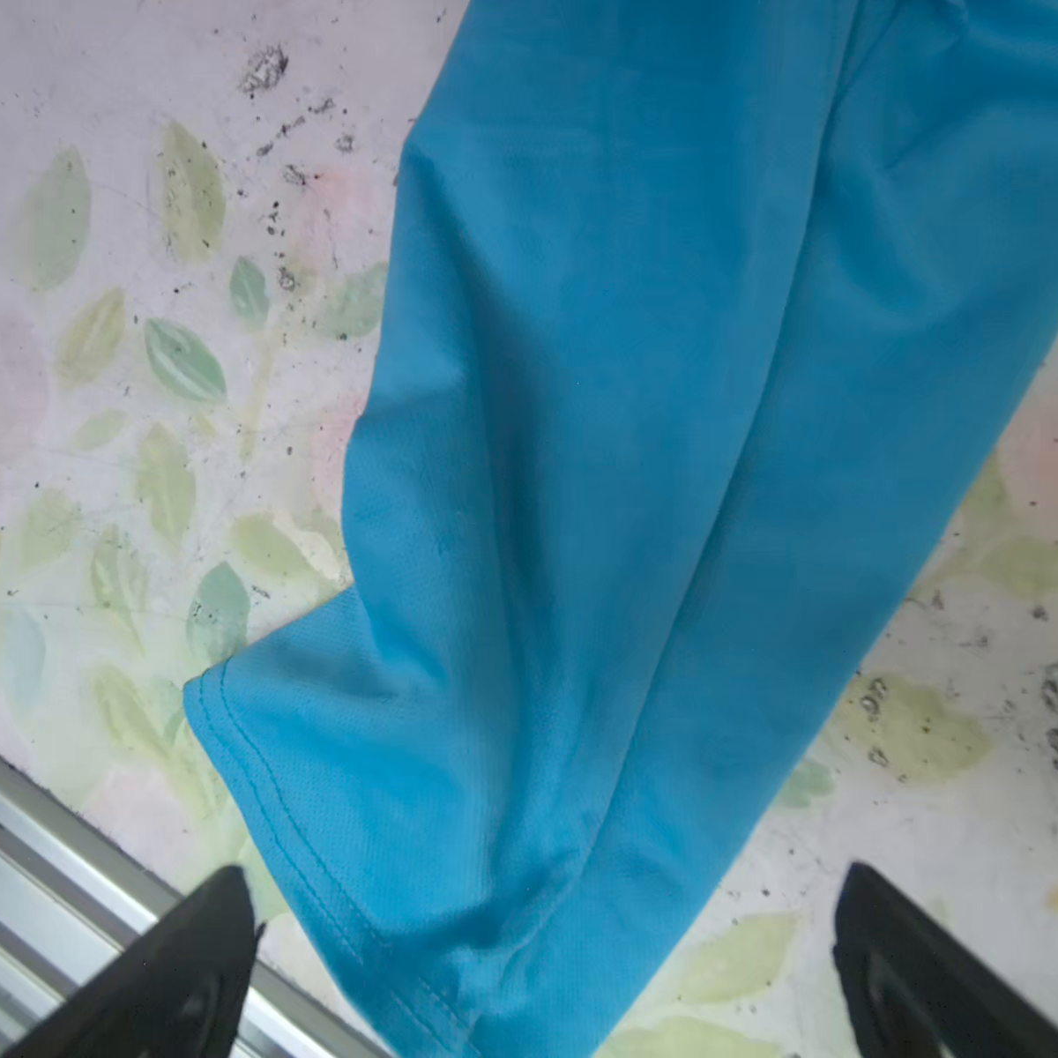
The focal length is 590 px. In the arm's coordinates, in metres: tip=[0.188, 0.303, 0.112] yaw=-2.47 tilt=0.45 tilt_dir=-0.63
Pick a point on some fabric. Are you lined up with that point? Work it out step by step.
Fabric: at (750, 226)
Where the gripper would land: (575, 721)
Offset right in the image ≈ 0.051 m
Offset up in the image ≈ 0.137 m
Image right, in the arm's axes = (cos(yaw), sin(yaw)) = (cos(-2.47), sin(-2.47)) = (-0.783, -0.622)
Image up, in the arm's axes = (-sin(yaw), cos(yaw)) = (0.622, -0.783)
Move = offset right · image right + offset up · image up = 0.051 · (-0.783, -0.622) + 0.137 · (0.622, -0.783) = (0.045, -0.139) m
Goal = tip + move = (0.188, 0.303) + (0.045, -0.139) = (0.233, 0.164) m
Distance to move = √(0.045² + (-0.139)²) = 0.146 m
Lined up (within 0.02 m)? 0.146 ≥ 0.02, so no
